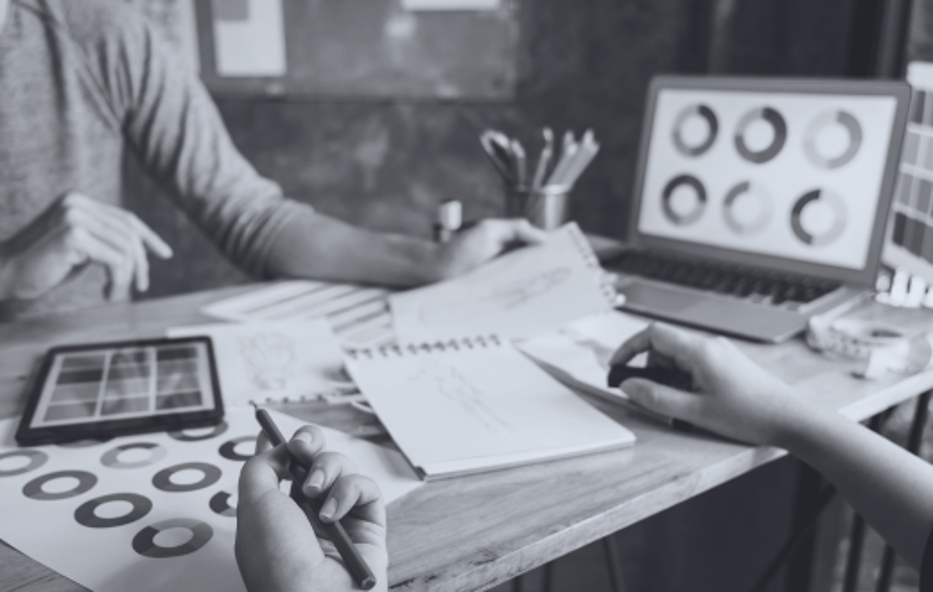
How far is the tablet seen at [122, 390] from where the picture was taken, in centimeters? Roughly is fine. around 95 centimeters
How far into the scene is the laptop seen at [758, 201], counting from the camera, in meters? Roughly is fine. around 1.33 meters
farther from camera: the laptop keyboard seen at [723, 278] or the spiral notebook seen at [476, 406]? the laptop keyboard
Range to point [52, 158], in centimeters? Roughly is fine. around 153 centimeters
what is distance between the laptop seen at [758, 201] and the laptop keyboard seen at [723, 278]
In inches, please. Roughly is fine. around 5 inches
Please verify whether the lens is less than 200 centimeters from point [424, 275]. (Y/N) Y
